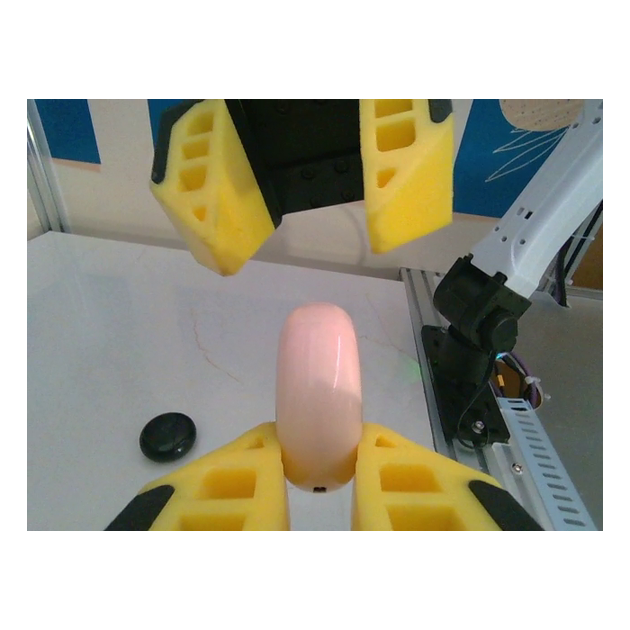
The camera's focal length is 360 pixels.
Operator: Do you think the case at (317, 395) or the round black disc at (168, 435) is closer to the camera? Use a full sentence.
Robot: Of the case at (317, 395) and the round black disc at (168, 435), the shallower in depth is the case.
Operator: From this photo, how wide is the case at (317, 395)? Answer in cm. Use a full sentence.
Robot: The real width of the case at (317, 395) is roughly 1.9cm.
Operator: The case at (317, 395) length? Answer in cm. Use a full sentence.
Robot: Measured along its longest side, the case at (317, 395) is about 4.3cm.
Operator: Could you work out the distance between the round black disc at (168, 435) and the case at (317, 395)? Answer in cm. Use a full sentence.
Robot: The 3D distance between the round black disc at (168, 435) and the case at (317, 395) comes to 29.8cm.
